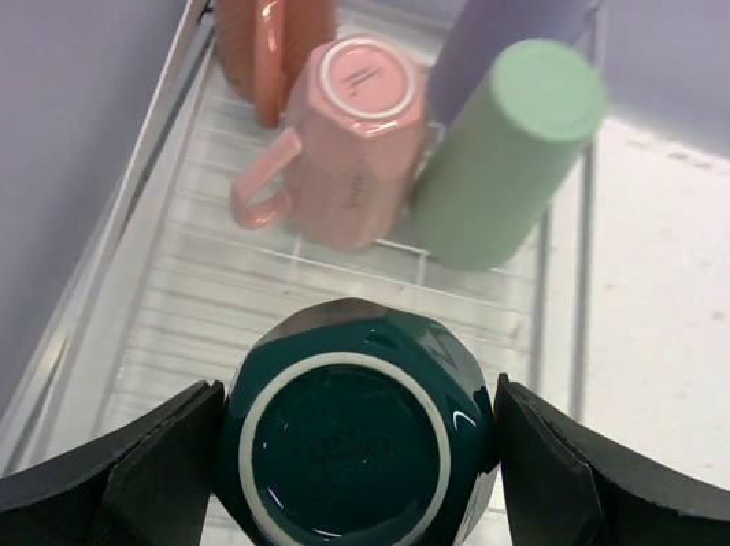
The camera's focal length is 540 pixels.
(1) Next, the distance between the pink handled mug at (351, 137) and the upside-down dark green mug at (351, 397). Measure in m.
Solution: about 0.173 m
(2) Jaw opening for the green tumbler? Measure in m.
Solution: about 0.067 m
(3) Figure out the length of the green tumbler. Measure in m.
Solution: about 0.145 m
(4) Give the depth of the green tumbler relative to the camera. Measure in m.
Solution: about 0.267 m
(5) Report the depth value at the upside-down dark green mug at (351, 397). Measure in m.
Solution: about 0.122 m
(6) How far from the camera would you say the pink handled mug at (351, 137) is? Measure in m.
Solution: about 0.257 m
